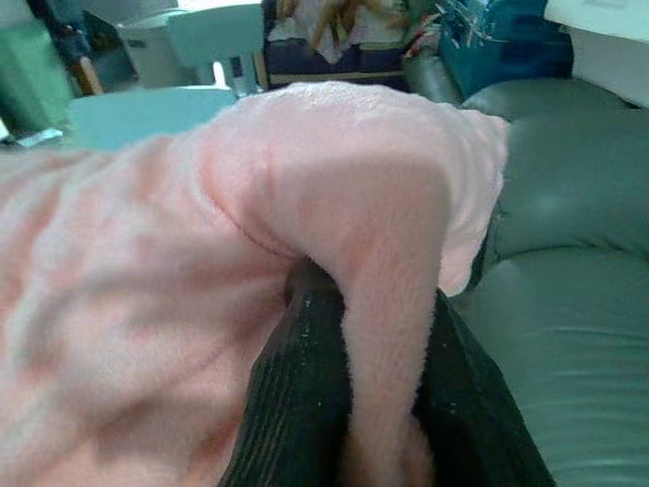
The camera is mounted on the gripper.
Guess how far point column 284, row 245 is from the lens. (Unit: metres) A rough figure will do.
I'd say 0.09 m.
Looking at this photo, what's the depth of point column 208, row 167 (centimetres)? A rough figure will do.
I'd estimate 11 cm.
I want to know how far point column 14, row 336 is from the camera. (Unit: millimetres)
99 mm from the camera.
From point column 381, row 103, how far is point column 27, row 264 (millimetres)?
I'd say 106 mm.
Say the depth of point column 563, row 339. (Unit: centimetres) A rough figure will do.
Depth: 52 cm.
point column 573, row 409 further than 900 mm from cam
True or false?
False.
